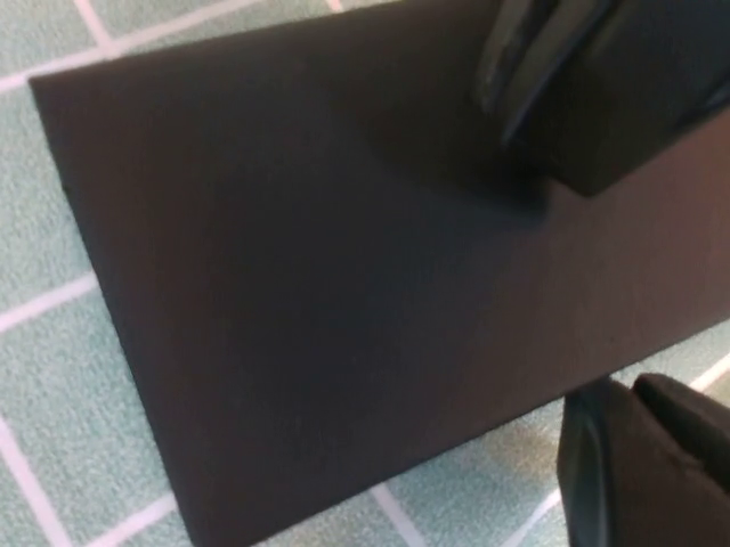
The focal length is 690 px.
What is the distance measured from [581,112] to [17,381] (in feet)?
0.323

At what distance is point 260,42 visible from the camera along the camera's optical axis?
0.348 ft

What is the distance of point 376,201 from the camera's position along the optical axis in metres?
0.103

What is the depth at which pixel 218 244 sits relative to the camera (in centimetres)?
9.5

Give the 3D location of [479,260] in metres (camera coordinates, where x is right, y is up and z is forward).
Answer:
(0.018, 0.004, 0.105)

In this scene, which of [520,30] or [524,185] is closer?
[520,30]

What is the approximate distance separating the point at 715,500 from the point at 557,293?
0.037 m

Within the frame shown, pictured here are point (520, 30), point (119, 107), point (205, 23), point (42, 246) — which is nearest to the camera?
point (520, 30)

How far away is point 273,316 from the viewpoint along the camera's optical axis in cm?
9.4

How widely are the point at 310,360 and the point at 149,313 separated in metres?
0.022

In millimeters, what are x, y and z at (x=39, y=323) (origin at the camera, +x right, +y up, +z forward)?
(-56, -7, 121)

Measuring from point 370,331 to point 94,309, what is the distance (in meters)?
0.055

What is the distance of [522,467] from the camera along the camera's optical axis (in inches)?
5.26

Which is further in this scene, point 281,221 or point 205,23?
point 205,23

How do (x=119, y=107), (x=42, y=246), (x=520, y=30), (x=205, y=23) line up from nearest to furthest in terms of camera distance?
(x=520, y=30)
(x=119, y=107)
(x=42, y=246)
(x=205, y=23)

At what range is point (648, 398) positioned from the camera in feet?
0.350

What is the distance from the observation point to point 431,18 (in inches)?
4.51

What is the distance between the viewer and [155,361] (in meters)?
0.090

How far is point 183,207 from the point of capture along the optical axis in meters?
0.096

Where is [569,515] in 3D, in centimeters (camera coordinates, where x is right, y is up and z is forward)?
(3.4, -3.8, 11.3)

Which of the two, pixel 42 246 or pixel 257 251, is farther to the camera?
pixel 42 246

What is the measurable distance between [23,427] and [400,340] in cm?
6.6

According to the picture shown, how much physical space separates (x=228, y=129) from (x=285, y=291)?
0.084ft
